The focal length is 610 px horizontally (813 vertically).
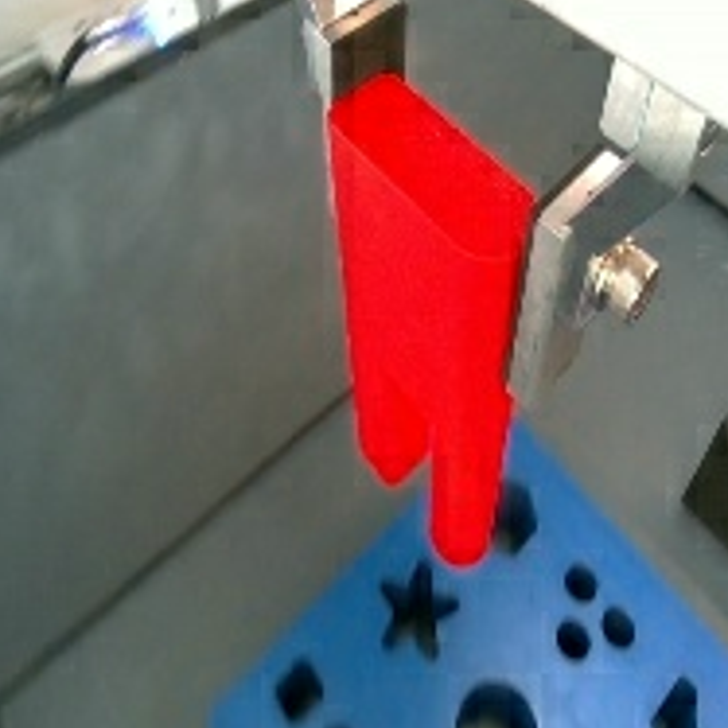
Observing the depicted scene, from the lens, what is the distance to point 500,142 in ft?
1.713

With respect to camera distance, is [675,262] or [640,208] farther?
[675,262]

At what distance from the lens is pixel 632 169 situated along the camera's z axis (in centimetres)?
10.4

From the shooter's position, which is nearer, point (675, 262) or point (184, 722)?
point (184, 722)

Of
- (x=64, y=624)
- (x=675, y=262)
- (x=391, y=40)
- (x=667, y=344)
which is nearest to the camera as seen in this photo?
(x=391, y=40)

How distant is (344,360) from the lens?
46.9 cm

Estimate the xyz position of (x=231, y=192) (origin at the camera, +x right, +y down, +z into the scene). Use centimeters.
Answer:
(-9.0, -8.8, 43.0)

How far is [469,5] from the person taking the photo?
0.504m

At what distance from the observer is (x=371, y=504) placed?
1.409 ft

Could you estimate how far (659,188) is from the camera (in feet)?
0.354

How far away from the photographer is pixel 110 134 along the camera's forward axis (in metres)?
0.399

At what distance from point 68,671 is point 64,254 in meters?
0.195

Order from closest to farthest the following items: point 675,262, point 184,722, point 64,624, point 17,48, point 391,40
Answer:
1. point 391,40
2. point 184,722
3. point 64,624
4. point 675,262
5. point 17,48

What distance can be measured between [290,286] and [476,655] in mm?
234

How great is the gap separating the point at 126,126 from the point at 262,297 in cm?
11.8

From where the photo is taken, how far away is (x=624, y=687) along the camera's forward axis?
30.9 cm

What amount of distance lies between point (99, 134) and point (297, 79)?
0.137 m

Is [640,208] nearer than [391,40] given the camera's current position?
Yes

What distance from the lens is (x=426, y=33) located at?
48.9 cm

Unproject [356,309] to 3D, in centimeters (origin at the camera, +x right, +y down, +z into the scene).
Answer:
(-0.2, -1.1, 17.2)

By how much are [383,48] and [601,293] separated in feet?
0.233

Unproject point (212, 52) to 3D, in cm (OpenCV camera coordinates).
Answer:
(-10.2, -15.7, 42.4)

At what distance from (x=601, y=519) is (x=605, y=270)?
10.84 inches
